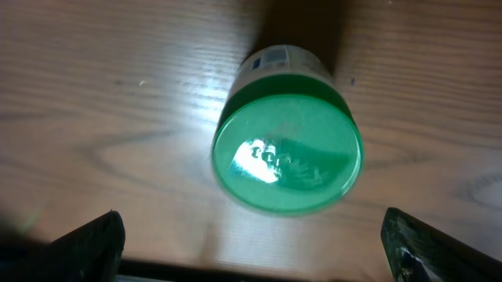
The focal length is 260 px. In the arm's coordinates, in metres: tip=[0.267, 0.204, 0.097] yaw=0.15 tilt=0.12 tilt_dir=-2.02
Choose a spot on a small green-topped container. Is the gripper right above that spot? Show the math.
Small green-topped container: pixel (288, 153)
Going straight down, the gripper lands at: (252, 187)
Error right in the picture ~ 0.015 m
Error up in the picture ~ 0.020 m
Picture right, in the arm's axes = (cos(yaw), sin(yaw)) = (cos(0.15), sin(0.15)) = (0.989, 0.149)
Picture up, in the arm's axes = (-sin(yaw), cos(yaw)) = (-0.149, 0.989)
Move = error right * picture right + error up * picture up = 0.015 * (0.989, 0.149) + 0.020 * (-0.149, 0.989) = (0.012, 0.022) m
Target = tip + move = (0.267, 0.204) + (0.012, 0.022) = (0.279, 0.226) m
Length of the move = sqrt(0.012**2 + 0.022**2) = 0.025 m
Lined up (within 0.02 m)? 0.025 >= 0.02, so no
